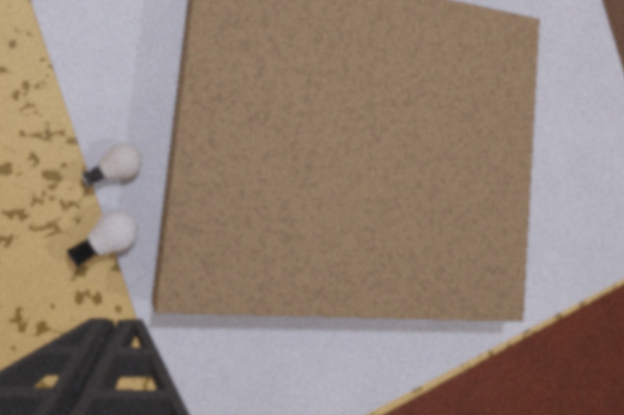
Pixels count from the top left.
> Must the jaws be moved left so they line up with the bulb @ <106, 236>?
yes
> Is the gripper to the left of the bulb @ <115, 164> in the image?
no
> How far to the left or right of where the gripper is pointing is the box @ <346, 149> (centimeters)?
6.4 centimeters to the right
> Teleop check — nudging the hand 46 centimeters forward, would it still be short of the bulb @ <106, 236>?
no
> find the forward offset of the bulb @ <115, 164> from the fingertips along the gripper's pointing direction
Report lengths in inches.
8.5 inches
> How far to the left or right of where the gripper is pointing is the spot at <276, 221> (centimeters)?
2.0 centimeters to the right
